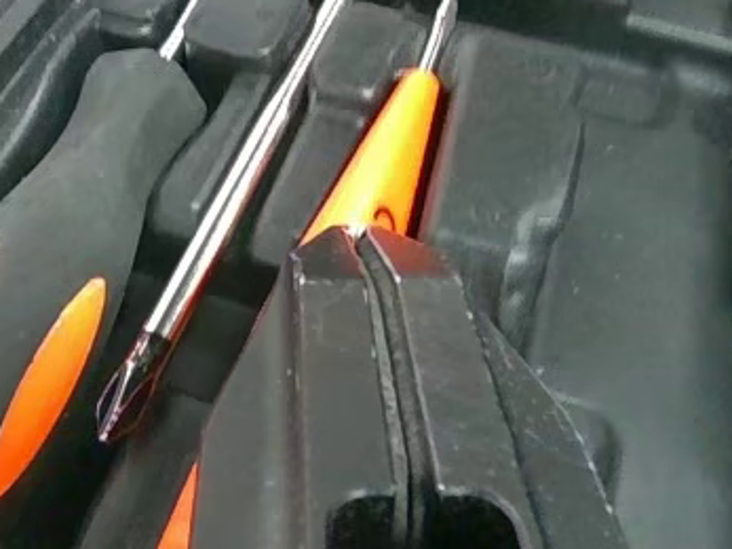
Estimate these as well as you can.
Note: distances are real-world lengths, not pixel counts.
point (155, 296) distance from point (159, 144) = 2.2 centimeters
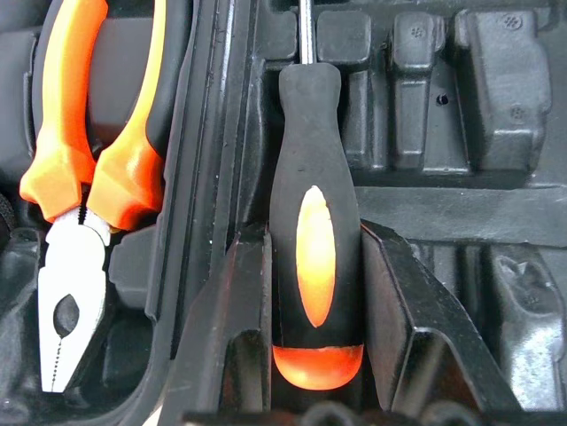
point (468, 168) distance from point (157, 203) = 9.4 centimeters
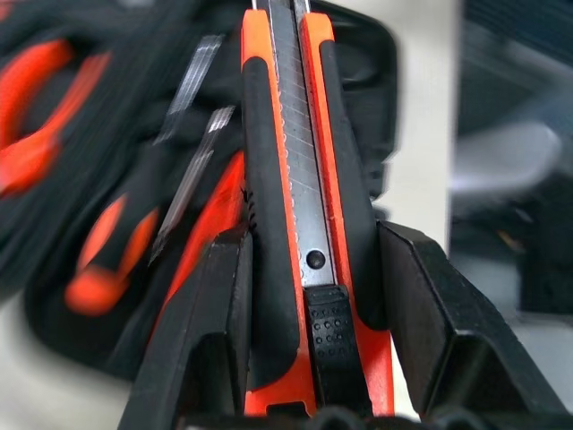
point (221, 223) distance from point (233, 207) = 0.9 centimeters
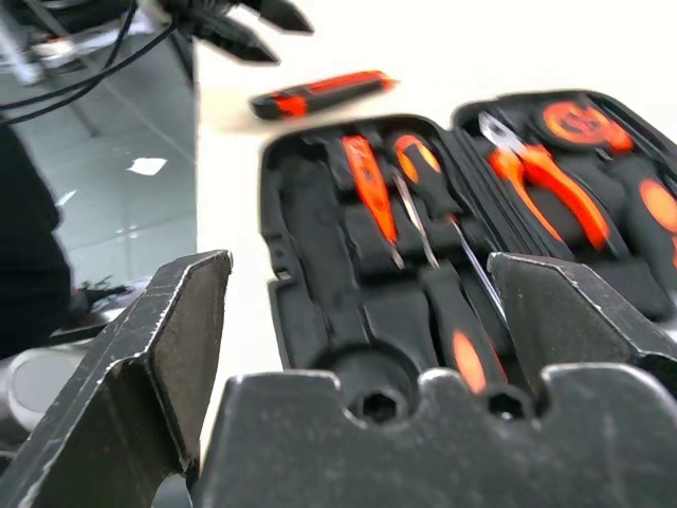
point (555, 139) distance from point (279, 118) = 22.3 centimeters
